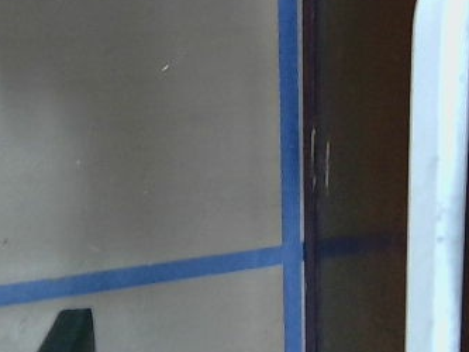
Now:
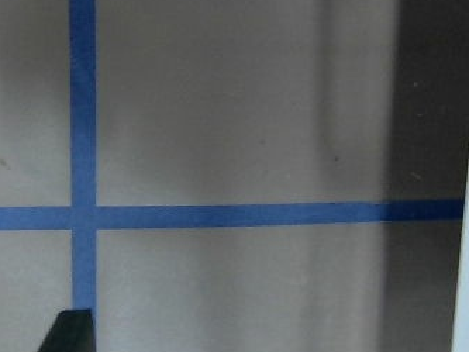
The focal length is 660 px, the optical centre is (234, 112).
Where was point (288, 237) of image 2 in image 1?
out of view
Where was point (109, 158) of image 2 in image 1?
out of view
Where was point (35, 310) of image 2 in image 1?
out of view
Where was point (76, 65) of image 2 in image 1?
out of view
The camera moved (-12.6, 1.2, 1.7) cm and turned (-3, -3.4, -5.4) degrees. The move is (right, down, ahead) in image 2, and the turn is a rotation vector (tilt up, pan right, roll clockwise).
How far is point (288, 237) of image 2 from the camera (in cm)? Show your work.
Match in image 1: out of view, so can't triangulate
Depth ≈ 29.9 cm
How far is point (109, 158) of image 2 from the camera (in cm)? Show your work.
Match in image 1: out of view, so can't triangulate
Depth ≈ 27.4 cm
